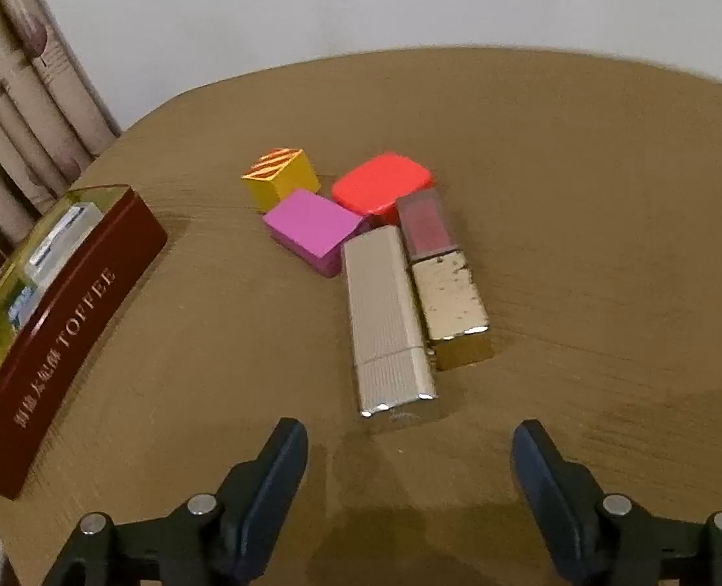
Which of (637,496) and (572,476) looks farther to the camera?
(637,496)

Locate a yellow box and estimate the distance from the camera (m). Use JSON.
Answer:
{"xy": [279, 180], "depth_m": 0.230}

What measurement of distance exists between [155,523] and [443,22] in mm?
475

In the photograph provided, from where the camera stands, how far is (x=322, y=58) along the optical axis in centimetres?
44.8

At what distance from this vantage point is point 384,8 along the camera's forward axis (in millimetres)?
380

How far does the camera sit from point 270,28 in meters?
0.461

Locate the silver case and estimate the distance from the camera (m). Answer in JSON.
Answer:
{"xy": [390, 316], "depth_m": 0.152}

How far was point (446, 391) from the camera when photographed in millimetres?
149

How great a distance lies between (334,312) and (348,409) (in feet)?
0.161

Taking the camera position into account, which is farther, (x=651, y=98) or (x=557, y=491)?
(x=651, y=98)

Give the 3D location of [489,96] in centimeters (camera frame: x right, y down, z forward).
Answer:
(9.8, -16.0, 28.3)

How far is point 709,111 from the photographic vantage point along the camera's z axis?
0.207 meters

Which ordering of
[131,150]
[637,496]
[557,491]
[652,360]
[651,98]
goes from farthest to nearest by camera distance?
1. [131,150]
2. [651,98]
3. [652,360]
4. [637,496]
5. [557,491]

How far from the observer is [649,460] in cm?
10.7

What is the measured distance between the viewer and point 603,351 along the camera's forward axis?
0.139 metres

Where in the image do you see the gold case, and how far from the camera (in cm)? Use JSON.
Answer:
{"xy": [449, 284], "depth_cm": 15.0}

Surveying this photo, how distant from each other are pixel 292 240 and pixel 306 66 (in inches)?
13.63

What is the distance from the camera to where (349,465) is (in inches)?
5.51

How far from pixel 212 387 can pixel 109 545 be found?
124 mm

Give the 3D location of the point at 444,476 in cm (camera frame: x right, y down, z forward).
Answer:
(2.8, 6.4, 12.9)

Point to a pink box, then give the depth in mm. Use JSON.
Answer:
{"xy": [315, 232], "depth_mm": 204}

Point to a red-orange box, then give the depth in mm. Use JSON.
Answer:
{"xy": [382, 183], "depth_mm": 211}
